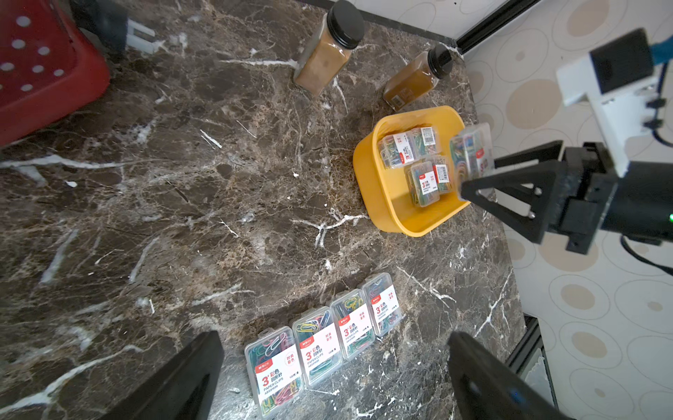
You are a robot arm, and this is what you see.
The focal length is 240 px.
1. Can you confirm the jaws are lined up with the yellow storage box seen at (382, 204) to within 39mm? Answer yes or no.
no
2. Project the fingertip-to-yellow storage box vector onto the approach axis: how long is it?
around 229mm
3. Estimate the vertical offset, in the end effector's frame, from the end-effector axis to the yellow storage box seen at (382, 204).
down: 52mm
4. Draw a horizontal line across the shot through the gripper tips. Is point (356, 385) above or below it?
below
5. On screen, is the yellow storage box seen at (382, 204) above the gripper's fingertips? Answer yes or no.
yes
